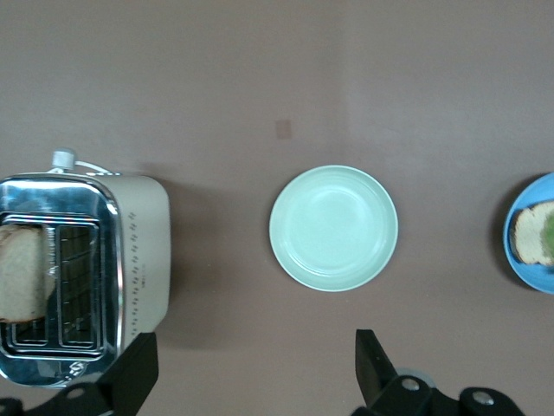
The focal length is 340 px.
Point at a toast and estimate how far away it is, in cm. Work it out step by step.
Location: (22, 276)
Edge pixels: (27, 226), (27, 321)
Apparent span = 321 − 226 = 95 px
True span ≈ 10.8 cm
Distance = focal length × true span ÷ apparent span = 340 × 10.8 ÷ 95 = 38.7 cm
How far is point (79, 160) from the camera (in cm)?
53.6
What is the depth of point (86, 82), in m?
0.523
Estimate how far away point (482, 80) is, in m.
0.519
